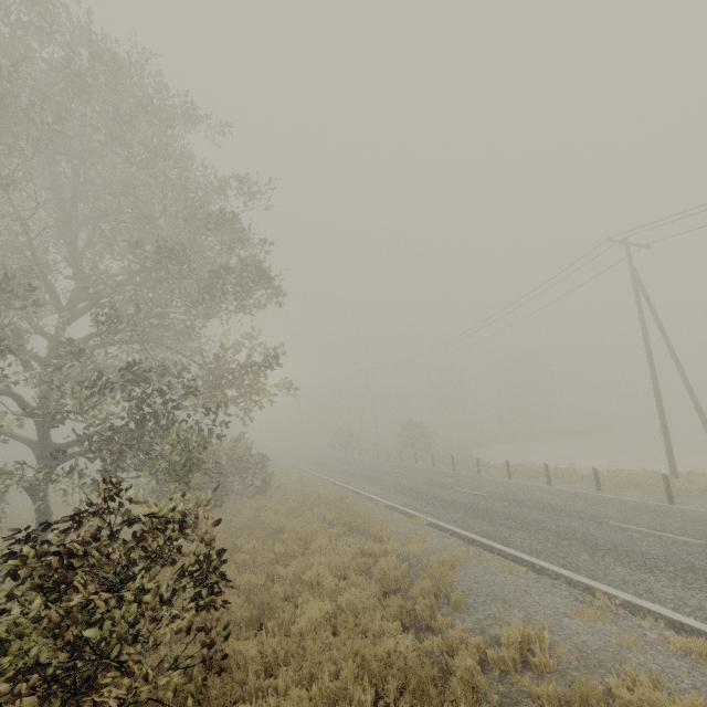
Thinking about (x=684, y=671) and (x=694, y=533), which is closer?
(x=684, y=671)

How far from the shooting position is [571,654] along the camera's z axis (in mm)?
5355

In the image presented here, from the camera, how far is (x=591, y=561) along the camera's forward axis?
799 cm

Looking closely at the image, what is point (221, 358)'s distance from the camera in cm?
1252

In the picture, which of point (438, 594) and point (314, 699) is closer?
point (314, 699)

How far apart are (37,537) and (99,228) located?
14.1 m

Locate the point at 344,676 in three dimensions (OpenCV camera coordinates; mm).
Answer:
(-129, 4456, 4875)

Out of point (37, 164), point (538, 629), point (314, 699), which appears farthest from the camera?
point (37, 164)

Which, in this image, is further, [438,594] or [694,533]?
[694,533]

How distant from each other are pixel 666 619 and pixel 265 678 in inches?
260

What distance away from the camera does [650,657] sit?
5.15 m

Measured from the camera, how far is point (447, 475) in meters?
21.2

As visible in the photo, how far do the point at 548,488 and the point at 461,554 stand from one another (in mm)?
8760

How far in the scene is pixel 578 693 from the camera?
160 inches

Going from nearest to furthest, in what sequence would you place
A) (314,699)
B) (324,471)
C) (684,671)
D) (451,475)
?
(314,699), (684,671), (451,475), (324,471)

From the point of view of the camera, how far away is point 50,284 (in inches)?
502

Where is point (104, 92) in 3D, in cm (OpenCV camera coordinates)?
(-879, -922, 1247)

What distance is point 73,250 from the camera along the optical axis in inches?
533

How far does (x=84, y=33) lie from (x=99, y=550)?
55.2 feet

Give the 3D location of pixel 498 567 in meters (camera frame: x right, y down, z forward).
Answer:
(3.53, 5.19, 8.59)

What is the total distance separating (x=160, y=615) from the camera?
4.09 meters

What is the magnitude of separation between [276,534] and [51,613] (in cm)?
947

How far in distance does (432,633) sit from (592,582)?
357 cm
